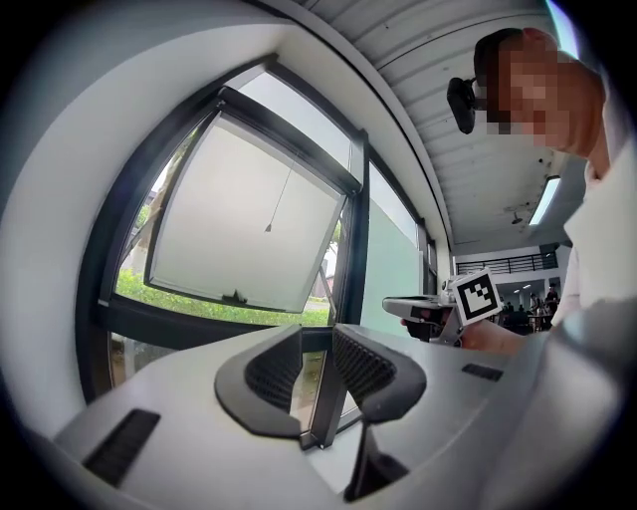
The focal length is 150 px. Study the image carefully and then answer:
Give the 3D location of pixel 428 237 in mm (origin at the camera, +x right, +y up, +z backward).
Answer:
(2090, 294, -2440)

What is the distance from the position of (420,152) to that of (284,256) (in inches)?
65.58

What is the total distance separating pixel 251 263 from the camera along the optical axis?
0.691m

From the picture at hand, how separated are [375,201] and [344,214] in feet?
1.989

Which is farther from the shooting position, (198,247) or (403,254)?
(403,254)

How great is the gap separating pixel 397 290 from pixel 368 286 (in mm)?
551

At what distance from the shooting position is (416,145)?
1.130m

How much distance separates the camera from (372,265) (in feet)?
3.520

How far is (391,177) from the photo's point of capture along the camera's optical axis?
1.486 meters

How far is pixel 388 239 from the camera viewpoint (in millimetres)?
1265

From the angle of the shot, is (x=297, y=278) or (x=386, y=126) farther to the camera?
(x=386, y=126)

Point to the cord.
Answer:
(269, 227)

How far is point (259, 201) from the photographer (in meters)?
0.657

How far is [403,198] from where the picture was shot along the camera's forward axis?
1.715m

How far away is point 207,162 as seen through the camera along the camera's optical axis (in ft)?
1.613

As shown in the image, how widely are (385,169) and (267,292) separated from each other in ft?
5.287

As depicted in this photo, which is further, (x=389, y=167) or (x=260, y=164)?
(x=389, y=167)

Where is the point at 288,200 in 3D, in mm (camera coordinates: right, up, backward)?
(-147, 268, -736)
